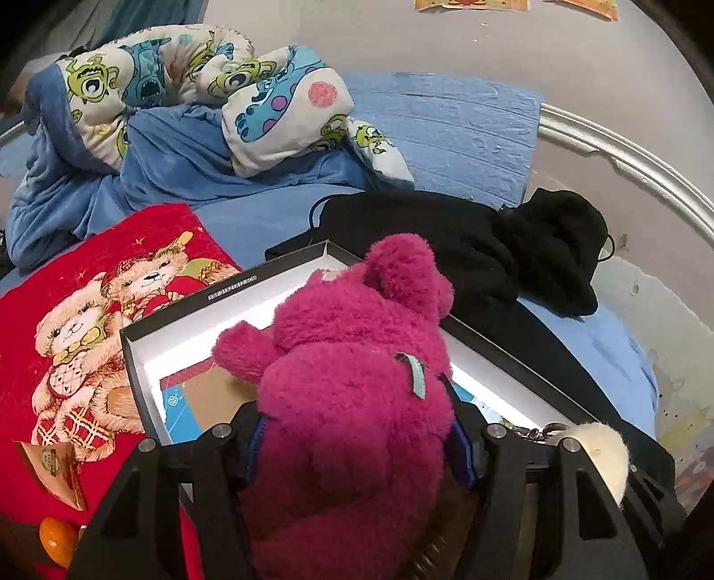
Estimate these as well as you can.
Q: Please report the distance between the lens and the spot at pixel (141, 379). Report lengths in cm. Digits only.
A: 13.9
Q: What's the distance to the spot at pixel (374, 234) from the camera position in cm? Digits only.
A: 30.6
Q: What distance separates the spot at pixel (561, 196) from the spot at pixel (480, 127) in cm? Digits only.
A: 33.6
Q: Quick one: depth of the spot at pixel (503, 353) in cm? Digits only.
A: 17.6
Q: Which of these two is further from the camera: the spot at pixel (446, 147), the spot at pixel (396, 528)?
A: spot at pixel (446, 147)
